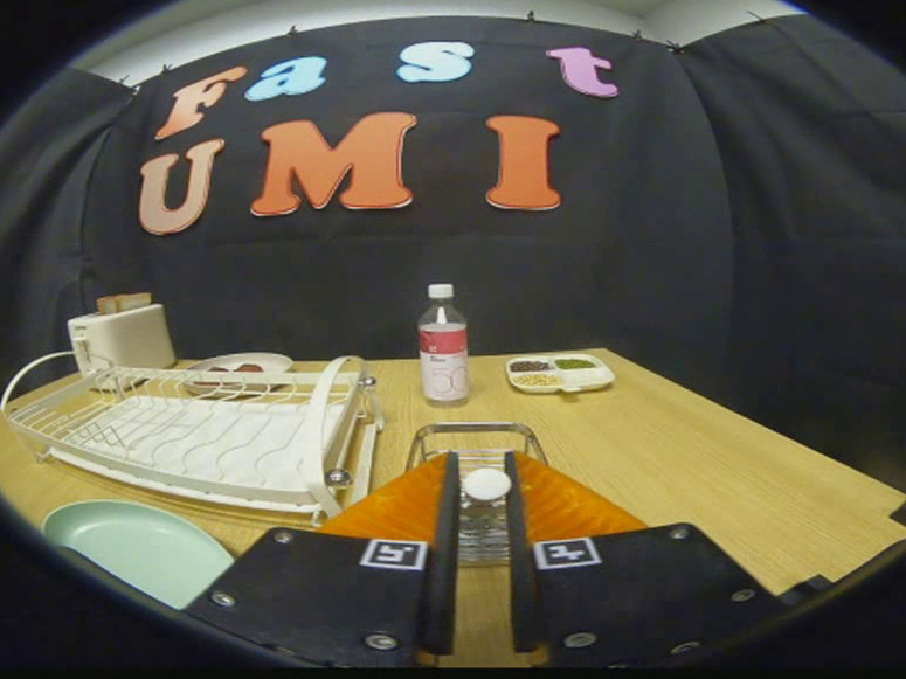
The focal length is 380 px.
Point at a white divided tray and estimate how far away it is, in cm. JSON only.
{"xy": [560, 372], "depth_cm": 56.7}
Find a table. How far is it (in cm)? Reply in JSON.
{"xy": [717, 473], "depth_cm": 25.6}
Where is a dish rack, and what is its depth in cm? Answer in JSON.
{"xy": [203, 437], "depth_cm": 33.2}
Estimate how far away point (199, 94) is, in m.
0.611
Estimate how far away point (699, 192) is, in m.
0.698
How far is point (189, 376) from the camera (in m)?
0.398
